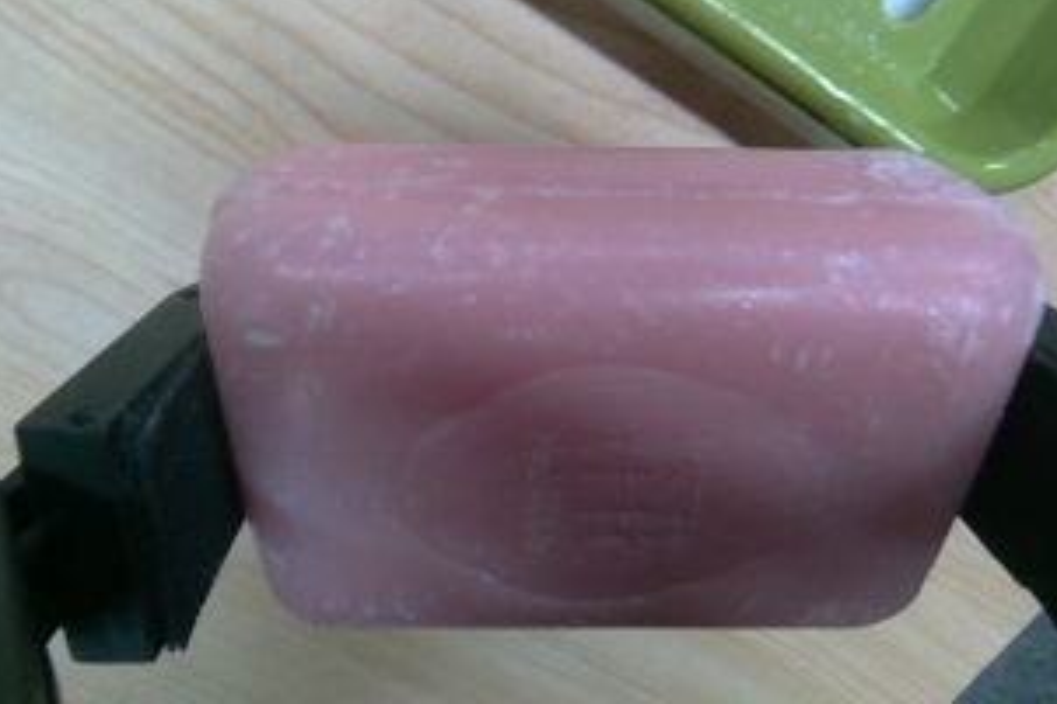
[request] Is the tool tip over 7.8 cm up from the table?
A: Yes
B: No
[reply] B: No
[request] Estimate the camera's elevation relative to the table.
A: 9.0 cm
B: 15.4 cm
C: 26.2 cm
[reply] B: 15.4 cm
